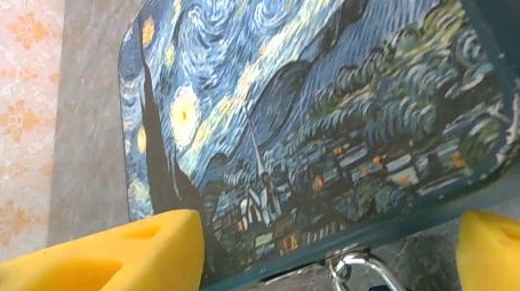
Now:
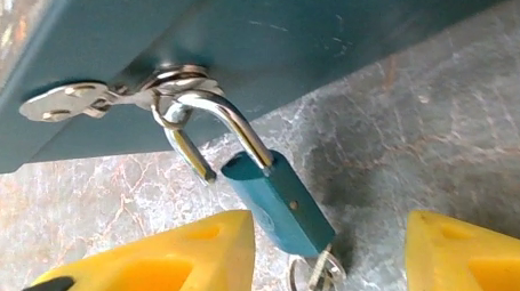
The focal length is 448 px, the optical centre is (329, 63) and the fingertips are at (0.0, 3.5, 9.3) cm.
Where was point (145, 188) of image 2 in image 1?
out of view
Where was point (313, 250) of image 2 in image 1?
out of view
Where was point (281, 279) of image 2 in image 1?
out of view
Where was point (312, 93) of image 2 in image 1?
[416, 233]
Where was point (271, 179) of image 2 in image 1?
out of view
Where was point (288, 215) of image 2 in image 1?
out of view
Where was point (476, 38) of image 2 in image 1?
out of view
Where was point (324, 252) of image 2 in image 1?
out of view
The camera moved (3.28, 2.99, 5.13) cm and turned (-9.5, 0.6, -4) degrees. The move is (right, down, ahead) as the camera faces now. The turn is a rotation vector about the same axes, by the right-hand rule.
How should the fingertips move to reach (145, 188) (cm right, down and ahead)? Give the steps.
Same point in image 1: out of view, so can't triangulate
Depth by eye ≈ 20.9 cm
Right of the camera = (x - centre x) × depth / focal length = (145 - 329) × 20.9 / 448 = -8.6 cm
Down from the camera = (y - centre y) × depth / focal length = (188 - 63) × 20.9 / 448 = 5.8 cm
From the fingertips = (right, down, depth) - fingertips = (-8.6, 5.8, 20.9) - (0.0, 3.5, 9.3) = (-8.6, 2.3, 11.6) cm
Would the fingertips close on that exact spot? no
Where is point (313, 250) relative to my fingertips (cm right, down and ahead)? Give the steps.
Same point in image 1: out of view, so can't triangulate
Depth by eye ≈ 10.5 cm
Right of the camera = (x - centre x) × depth / focal length = (313 - 329) × 10.5 / 448 = -0.4 cm
Down from the camera = (y - centre y) × depth / focal length = (250 - 63) × 10.5 / 448 = 4.4 cm
From the fingertips = (right, down, depth) - fingertips = (-0.4, 4.4, 10.5) - (0.0, 3.5, 9.3) = (-0.4, 0.9, 1.2) cm
Would the fingertips close on that exact spot? maybe
